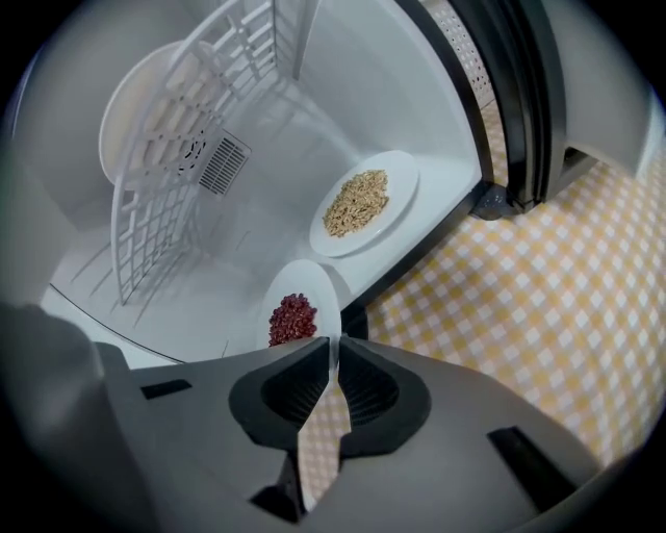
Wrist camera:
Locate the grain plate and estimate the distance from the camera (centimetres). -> column 400, row 177, 13.6 cm
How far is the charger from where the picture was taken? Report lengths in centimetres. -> I don't see the charger anywhere in the frame.
